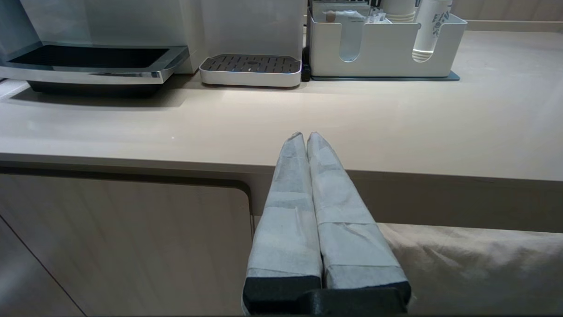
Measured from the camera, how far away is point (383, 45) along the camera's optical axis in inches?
21.53

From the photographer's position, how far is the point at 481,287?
2.131ft

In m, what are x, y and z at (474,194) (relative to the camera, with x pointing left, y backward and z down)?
(-0.240, -0.374, 0.045)

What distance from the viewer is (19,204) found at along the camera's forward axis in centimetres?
45.3

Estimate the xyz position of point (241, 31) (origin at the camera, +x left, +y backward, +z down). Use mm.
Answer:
(77, -577, -241)

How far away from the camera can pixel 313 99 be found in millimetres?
516

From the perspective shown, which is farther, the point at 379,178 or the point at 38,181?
the point at 38,181

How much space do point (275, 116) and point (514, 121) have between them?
1.210 ft

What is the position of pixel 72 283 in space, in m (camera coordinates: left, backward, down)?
(0.416, -0.593, 0.248)

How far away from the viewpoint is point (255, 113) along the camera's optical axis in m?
0.47

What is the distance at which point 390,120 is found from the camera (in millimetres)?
460

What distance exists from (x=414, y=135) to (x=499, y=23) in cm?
71.0

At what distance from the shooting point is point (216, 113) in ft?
1.55

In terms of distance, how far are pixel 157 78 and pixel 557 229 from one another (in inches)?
23.90

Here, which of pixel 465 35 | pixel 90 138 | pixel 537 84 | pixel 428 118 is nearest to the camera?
pixel 90 138

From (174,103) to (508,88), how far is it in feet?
1.99

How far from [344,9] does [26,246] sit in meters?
0.70

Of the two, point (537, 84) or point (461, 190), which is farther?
point (537, 84)

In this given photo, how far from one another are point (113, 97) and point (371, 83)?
0.46 meters

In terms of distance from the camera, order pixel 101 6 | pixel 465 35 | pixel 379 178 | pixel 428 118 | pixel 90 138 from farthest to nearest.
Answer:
pixel 465 35 > pixel 101 6 > pixel 428 118 > pixel 90 138 > pixel 379 178

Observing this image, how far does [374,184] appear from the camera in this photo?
0.38 m

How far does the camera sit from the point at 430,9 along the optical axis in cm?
52.8
